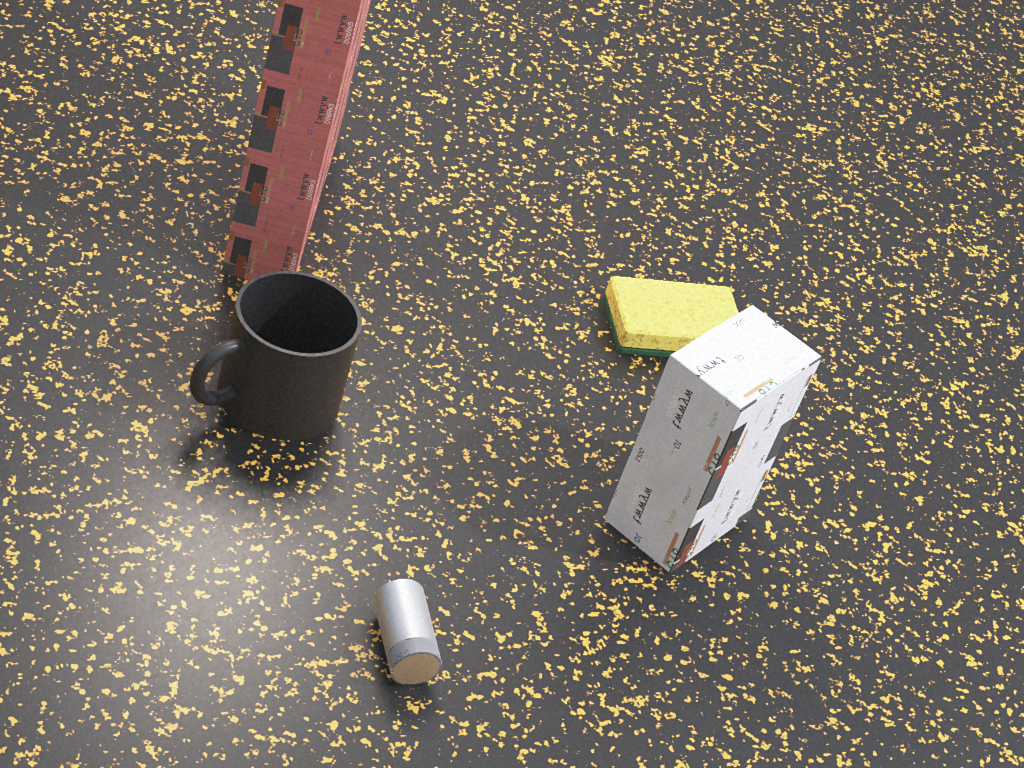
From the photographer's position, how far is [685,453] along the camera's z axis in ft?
4.750

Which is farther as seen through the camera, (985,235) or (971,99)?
(971,99)

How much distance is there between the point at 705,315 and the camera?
5.534 feet

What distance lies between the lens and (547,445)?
1568 mm

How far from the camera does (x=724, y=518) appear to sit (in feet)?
4.990

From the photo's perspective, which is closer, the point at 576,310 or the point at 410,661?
the point at 410,661

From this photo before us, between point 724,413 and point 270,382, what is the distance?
0.308 meters

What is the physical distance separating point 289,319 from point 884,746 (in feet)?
1.662

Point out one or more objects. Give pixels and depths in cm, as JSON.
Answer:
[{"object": "box", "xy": [711, 436], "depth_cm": 142.6}, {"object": "sponge", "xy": [663, 313], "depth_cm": 167.5}]

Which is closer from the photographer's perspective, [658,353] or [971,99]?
[658,353]

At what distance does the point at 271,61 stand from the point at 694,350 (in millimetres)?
354

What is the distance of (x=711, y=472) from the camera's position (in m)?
1.439

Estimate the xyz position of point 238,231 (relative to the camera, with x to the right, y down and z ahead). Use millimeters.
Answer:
(-201, -112, 1589)

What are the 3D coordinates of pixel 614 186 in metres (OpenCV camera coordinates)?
(0.086, -0.166, 1.826)

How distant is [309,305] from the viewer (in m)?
1.530

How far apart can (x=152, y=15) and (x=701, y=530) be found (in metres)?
0.693

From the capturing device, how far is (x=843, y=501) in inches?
63.15

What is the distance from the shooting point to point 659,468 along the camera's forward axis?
4.821ft
